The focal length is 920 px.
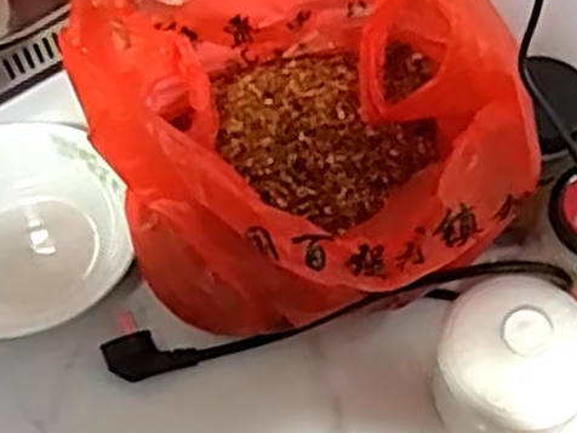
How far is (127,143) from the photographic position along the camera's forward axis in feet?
1.830

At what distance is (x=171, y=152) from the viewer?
544mm

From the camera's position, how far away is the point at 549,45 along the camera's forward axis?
566 millimetres

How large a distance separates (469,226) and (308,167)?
0.140 metres

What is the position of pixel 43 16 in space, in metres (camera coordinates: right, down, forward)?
(-0.176, -0.144, 0.698)

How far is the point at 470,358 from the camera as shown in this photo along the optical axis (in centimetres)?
54.6

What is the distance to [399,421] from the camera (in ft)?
2.053

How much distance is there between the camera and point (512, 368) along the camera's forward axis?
1.769ft

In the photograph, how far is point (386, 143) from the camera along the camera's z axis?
0.641 metres

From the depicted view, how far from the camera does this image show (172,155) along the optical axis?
1.787 feet

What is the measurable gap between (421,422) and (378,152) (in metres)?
0.188

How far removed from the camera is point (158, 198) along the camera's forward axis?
0.586 m

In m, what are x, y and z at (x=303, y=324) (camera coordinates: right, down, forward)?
(0.011, 0.073, 0.615)

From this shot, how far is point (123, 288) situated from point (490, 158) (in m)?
0.295

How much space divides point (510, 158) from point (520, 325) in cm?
10.4

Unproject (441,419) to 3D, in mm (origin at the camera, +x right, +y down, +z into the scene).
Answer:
(105, 139, 618)

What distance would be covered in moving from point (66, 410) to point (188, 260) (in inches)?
5.87
